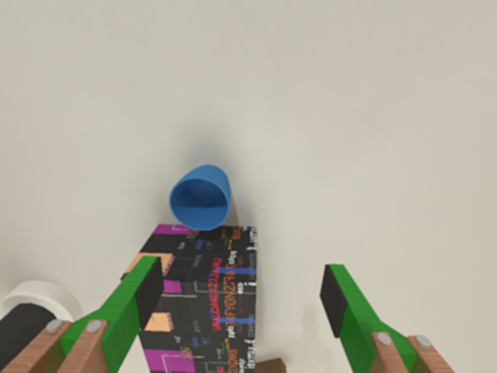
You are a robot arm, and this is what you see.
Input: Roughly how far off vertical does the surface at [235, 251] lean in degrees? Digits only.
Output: 0
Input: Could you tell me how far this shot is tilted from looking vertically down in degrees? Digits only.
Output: 25
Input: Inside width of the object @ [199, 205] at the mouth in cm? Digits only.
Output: 4.7
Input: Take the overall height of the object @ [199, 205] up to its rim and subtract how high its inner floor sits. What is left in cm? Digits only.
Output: 3.8
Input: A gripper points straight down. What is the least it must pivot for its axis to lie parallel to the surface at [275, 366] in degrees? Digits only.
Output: 0
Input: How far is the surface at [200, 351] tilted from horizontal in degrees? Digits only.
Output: 0
